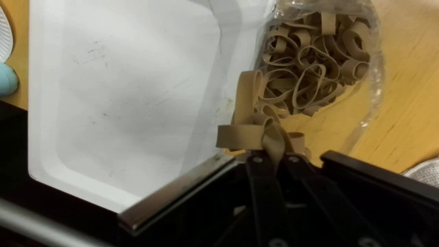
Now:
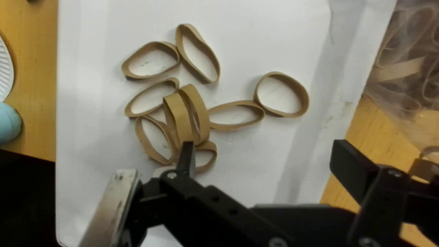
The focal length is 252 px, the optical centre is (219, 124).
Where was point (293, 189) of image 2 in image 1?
[193, 158]
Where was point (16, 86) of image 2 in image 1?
[15, 50]
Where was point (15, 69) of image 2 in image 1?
[14, 37]
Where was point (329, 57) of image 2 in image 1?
[218, 64]
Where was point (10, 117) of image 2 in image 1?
[7, 76]
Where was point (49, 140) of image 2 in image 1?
hidden
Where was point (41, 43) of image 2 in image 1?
hidden
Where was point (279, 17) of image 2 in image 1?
[183, 30]
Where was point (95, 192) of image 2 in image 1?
[56, 141]
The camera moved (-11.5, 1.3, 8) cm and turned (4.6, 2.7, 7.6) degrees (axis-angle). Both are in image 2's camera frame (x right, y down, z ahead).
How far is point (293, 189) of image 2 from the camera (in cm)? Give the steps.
In image 1: (193, 158)
Lens distortion: small
Corrected for the turn = (193, 158) rotated by (-4.6, -2.7, -7.6) degrees = (187, 183)
Disparity in x = 187 - 293 = -106 px
Pixels from centre = 187 - 219 = -32 px
Depth = (focal length · move right - pixels from centre · move ahead) / disparity = (252 · (-11.5) - (-32) · 8) / (-106) = (-2898 - (-256)) / (-106) = -2642 / (-106) = 24.9 cm
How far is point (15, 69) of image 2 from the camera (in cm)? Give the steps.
In image 1: (14, 37)
Lens distortion: small
Corrected for the turn = (14, 37) rotated by (-4.6, -2.7, -7.6) degrees = (-11, 85)
Disparity in x = -11 - 15 = -26 px
Pixels from centre = -11 - 219 = -230 px
Depth = (focal length · move right - pixels from centre · move ahead) / disparity = (252 · (-11.5) - (-230) · 8) / (-26) = (-2898 - (-1840)) / (-26) = -1058 / (-26) = 40.7 cm
